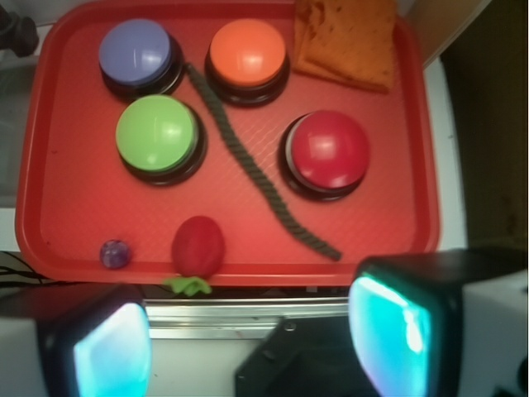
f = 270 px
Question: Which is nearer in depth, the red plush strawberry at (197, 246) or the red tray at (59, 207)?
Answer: red plush strawberry

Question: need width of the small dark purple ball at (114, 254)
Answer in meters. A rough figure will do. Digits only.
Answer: 0.03

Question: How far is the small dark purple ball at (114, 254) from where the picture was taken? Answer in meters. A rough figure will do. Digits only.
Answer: 0.23

